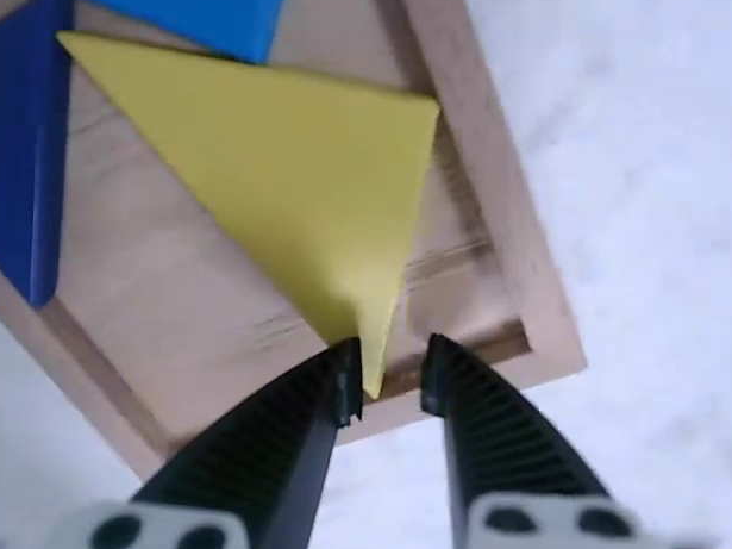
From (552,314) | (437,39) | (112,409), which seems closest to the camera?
(437,39)

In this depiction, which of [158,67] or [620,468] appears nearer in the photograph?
[158,67]

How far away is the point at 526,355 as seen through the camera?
0.13 meters

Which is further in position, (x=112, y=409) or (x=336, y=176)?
(x=112, y=409)

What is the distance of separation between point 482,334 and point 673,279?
4.4cm

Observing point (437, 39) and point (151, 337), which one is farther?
point (151, 337)

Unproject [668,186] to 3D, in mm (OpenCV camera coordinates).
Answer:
(62, -18, 109)

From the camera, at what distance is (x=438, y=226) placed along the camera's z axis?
0.393 feet

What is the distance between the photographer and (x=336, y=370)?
11.7 cm

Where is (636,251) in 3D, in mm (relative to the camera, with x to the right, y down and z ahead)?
(59, -5, 116)

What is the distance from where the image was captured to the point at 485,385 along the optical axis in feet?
0.35

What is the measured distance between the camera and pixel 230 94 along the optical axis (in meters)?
0.11

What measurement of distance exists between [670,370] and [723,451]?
0.102 feet

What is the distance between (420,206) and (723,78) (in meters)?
0.06

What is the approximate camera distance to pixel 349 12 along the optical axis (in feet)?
0.34

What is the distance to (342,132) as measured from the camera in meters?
0.11

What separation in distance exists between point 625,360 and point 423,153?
71 mm

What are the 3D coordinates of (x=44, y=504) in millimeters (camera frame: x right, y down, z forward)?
(-99, 71, 167)

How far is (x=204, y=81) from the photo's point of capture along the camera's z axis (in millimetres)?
108

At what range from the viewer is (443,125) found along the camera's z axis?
0.11 meters

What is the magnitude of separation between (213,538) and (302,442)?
2.5 cm

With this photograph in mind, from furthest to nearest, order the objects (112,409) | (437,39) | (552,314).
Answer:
(112,409) → (552,314) → (437,39)
